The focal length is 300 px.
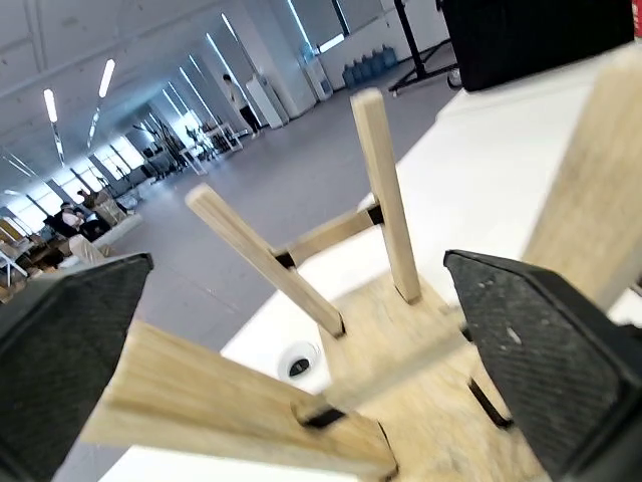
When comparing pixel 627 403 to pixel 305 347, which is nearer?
pixel 627 403

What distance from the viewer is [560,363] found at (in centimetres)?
5.4

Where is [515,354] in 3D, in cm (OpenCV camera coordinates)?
(4.2, 2.2, 6.6)

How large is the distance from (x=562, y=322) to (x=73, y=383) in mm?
96

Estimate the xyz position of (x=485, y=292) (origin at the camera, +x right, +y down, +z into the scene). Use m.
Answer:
(0.041, 0.009, 0.076)

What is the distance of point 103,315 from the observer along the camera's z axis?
0.243 feet

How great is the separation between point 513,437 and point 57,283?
266 mm

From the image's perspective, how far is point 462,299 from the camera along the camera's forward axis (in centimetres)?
9.0

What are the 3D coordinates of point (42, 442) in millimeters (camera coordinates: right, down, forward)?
(-52, 35, 55)

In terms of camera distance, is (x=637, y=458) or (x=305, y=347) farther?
(x=305, y=347)

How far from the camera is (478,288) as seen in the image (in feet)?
0.257

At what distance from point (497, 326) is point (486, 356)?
1.1 centimetres

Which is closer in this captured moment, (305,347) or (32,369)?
(32,369)

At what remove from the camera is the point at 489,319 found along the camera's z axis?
0.245 feet

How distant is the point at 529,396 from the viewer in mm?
62

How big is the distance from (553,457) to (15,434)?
9.5 centimetres

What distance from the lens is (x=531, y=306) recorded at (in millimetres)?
60

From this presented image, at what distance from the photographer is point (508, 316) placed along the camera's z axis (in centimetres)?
6.7

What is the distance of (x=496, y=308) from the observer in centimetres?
7.1
